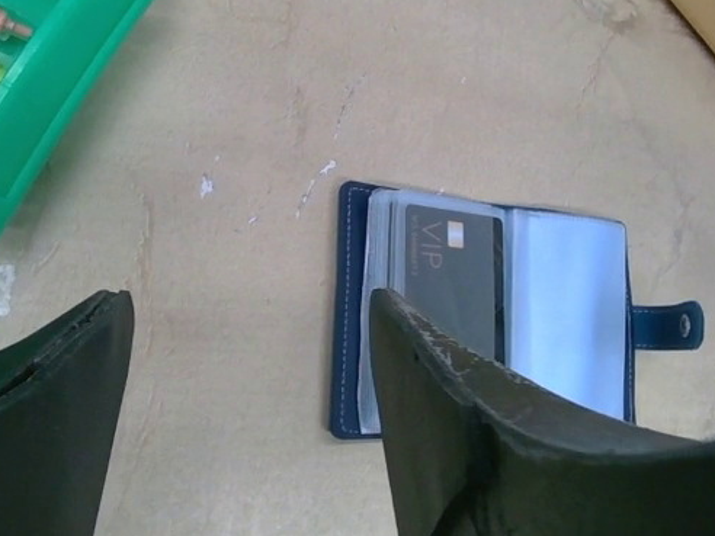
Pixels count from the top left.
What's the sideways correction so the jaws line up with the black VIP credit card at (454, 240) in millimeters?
81 to the right
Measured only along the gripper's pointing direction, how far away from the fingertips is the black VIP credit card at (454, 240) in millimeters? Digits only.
84
